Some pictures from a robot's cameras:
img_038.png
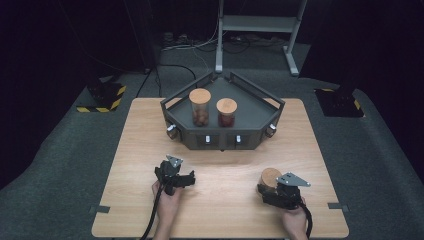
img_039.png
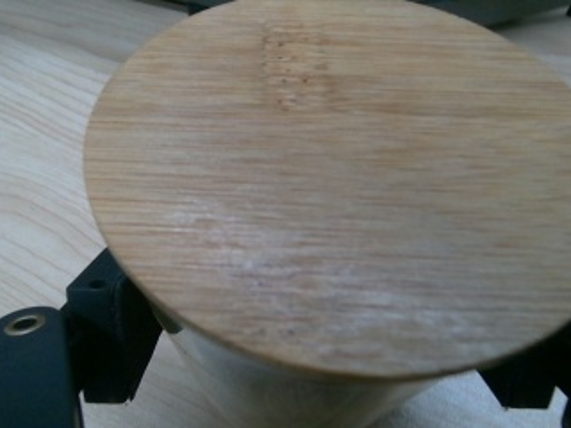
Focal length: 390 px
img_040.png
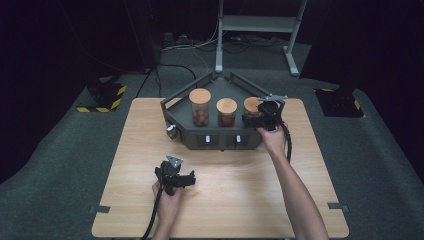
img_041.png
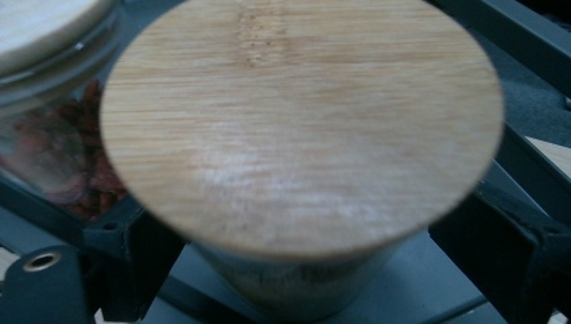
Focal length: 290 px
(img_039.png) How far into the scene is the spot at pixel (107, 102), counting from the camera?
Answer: 0.074 meters.
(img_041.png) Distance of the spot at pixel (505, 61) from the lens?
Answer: Its depth is about 1.271 meters.
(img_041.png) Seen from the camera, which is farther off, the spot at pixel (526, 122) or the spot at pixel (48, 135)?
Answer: It would be the spot at pixel (526, 122).
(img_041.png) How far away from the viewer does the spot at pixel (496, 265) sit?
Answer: About 0.069 meters from the camera.
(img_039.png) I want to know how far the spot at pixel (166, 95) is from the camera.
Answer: The spot at pixel (166, 95) sits about 0.075 meters away.
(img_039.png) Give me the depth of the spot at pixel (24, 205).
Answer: I'd say 0.161 meters.
